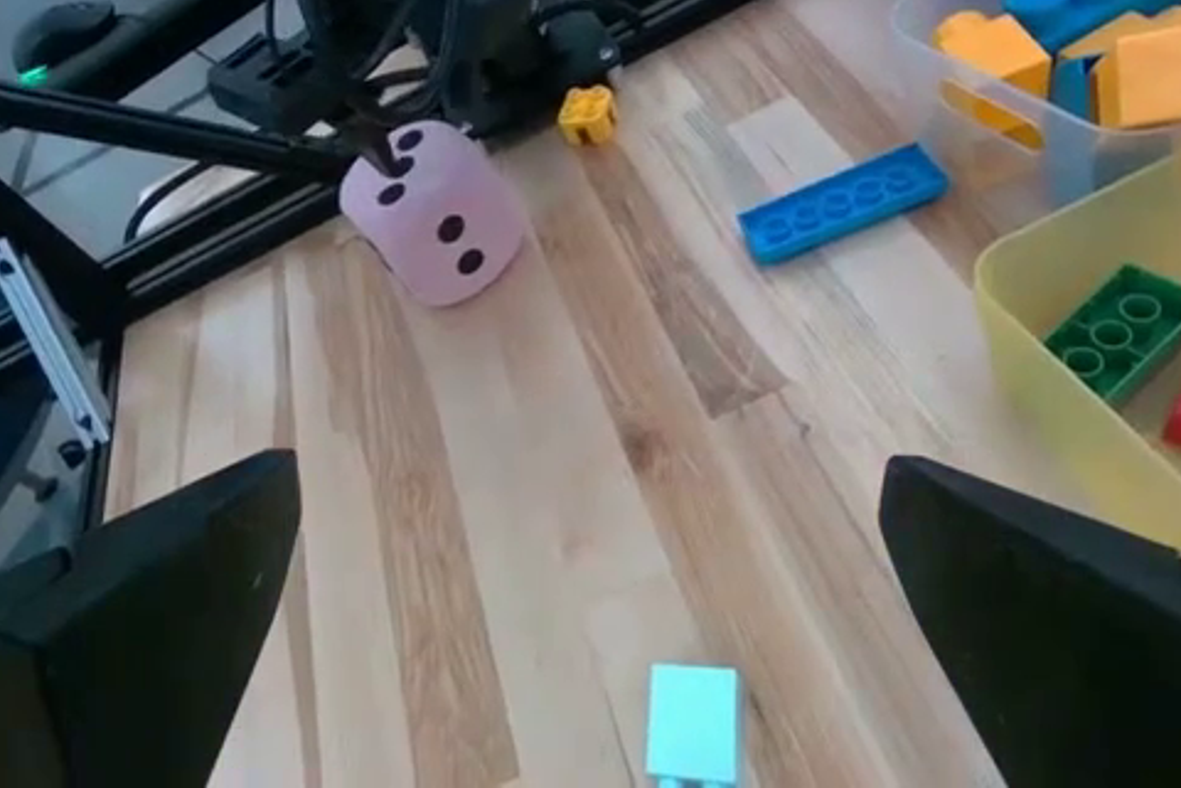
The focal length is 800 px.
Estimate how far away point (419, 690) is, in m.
0.355
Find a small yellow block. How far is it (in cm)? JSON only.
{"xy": [1177, 72], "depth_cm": 27.4}
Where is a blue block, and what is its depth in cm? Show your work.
Pixel: (894, 183)
Edge pixels: (745, 242), (935, 166)
Size in pixels = √((935 - 745)² + (242 - 166)²) = 205 px
Real size ≈ 9.9 cm
Distance = focal length · real size / size in pixels = 800 · 9.9 / 205 = 38.6 cm
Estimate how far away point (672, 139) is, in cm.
49.8
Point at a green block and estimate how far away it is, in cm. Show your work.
Pixel: (1123, 333)
Edge pixels: (1097, 291), (1167, 360)
Size in pixels = √((1167 - 1097)² + (360 - 291)²) = 98 px
Real size ≈ 3.5 cm
Distance = focal length · real size / size in pixels = 800 · 3.5 / 98 = 28.6 cm
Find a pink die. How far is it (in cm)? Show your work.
Pixel: (439, 217)
Edge pixels: (382, 256), (492, 165)
Size in pixels = √((492 - 382)² + (256 - 165)²) = 143 px
Real size ≈ 7.8 cm
Distance = focal length · real size / size in pixels = 800 · 7.8 / 143 = 43.6 cm
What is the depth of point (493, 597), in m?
0.368
